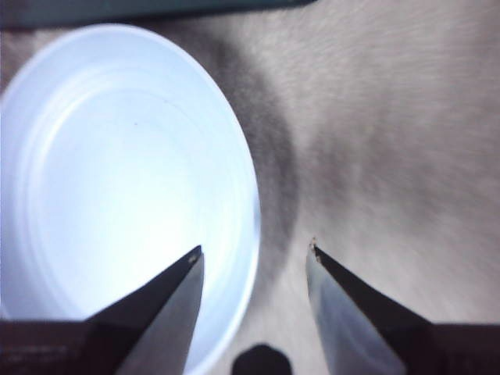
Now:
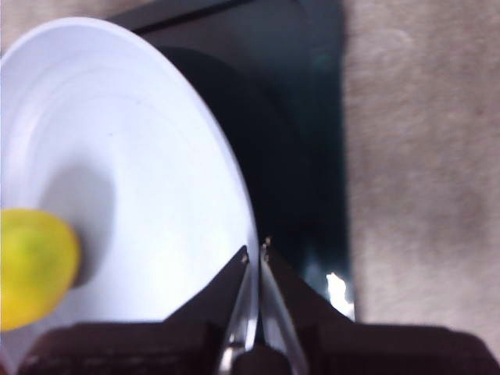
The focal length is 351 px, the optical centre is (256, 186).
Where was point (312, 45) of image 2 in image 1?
out of view
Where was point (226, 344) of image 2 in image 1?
on the gripper
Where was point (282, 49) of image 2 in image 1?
out of view
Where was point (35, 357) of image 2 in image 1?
on the gripper
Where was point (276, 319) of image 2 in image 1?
on the gripper
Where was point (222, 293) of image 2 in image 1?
on the gripper
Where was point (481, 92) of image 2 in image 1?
out of view
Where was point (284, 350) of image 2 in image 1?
on the gripper
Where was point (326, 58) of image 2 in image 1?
out of view
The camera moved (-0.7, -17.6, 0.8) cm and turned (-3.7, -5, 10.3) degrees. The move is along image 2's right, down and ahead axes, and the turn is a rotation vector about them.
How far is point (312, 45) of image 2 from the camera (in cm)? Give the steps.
Same point in image 1: out of view, so can't triangulate
Estimated depth ≈ 13.4 cm
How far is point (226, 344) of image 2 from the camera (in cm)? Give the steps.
Same point in image 1: it moves with the camera, so can't triangulate
Estimated depth ≈ 7.9 cm
